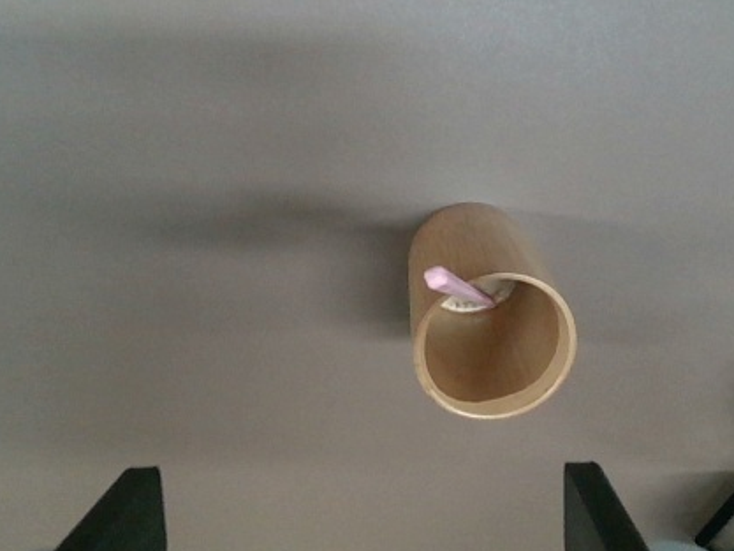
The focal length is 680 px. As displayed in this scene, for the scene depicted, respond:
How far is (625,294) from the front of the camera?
454 mm

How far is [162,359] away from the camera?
1.591ft

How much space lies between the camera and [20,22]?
0.403 metres

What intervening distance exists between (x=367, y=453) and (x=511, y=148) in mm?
244

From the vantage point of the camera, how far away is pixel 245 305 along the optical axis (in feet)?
1.532

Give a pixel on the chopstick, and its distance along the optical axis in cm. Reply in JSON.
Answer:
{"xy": [456, 286], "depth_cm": 32.1}

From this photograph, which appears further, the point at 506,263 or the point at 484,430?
the point at 484,430

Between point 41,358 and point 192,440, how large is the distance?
119mm

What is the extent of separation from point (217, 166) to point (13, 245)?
0.147m

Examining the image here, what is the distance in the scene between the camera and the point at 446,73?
0.405 meters

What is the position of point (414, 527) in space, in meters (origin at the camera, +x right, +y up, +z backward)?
(0.037, -0.192, -0.533)

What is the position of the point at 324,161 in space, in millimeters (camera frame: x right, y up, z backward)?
(-26, 72, -428)

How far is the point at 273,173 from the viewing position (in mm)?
432

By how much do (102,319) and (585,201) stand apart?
33.1cm

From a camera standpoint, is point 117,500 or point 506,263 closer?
point 117,500

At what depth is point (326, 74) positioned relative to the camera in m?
0.408

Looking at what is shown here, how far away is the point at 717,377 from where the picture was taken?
475 millimetres

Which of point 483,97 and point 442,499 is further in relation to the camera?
point 442,499
